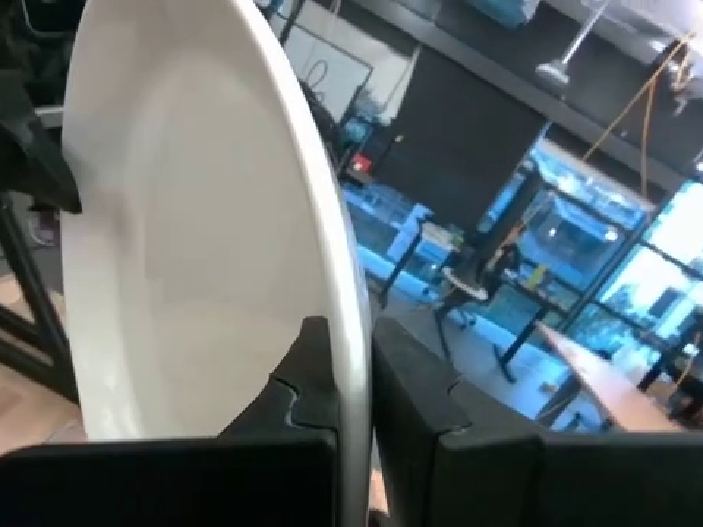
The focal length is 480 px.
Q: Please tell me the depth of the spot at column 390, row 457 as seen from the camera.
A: 7.8 cm.
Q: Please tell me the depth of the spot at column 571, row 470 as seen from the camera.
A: 3.6 cm.
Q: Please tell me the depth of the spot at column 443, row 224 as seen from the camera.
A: 436.6 cm.
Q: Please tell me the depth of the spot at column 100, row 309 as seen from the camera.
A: 20.7 cm.
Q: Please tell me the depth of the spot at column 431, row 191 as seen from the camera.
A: 436.2 cm.
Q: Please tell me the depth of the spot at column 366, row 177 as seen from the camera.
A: 439.4 cm.
